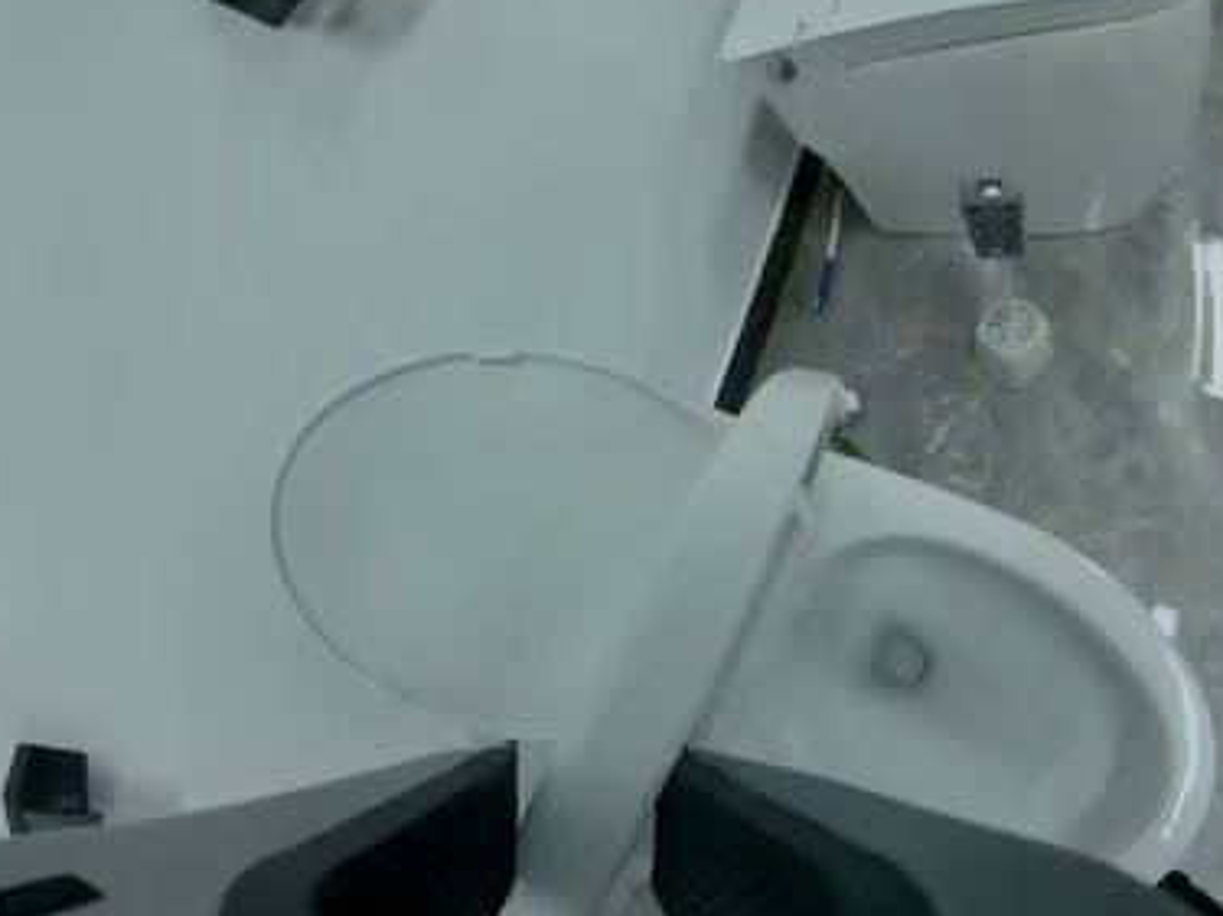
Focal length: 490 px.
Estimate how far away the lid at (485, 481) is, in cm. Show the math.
True size: about 29.4 cm
Edge pixels: (385, 683), (548, 357)
Apparent size = sqrt((548 - 385)^2 + (683 - 357)^2) = 364 px
Depth = focal length * true size / apparent size = 490 * 29.4 / 364 = 39.6 cm
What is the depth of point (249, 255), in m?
0.46
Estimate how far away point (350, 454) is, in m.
0.34
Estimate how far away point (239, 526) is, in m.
0.54
